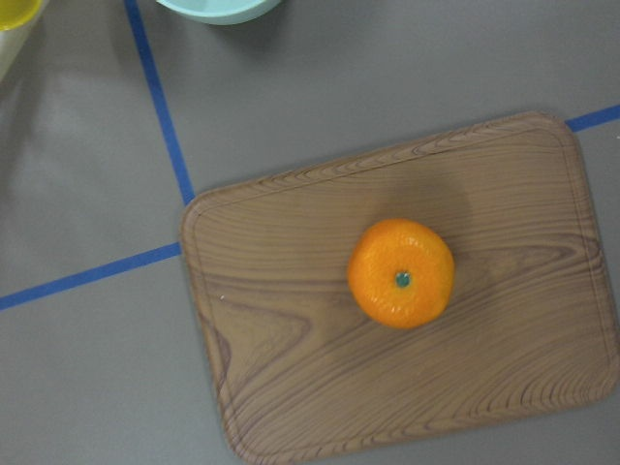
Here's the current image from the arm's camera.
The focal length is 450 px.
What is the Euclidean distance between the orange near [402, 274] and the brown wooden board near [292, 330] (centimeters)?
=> roughly 10.4 cm
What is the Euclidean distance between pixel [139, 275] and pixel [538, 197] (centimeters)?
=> roughly 31.1 cm
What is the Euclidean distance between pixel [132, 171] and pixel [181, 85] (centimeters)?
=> roughly 7.9 cm
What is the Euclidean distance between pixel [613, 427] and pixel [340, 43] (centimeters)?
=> roughly 35.3 cm
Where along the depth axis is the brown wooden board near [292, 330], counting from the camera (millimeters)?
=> roughly 342 mm
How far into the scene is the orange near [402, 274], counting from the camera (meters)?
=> roughly 0.284 m
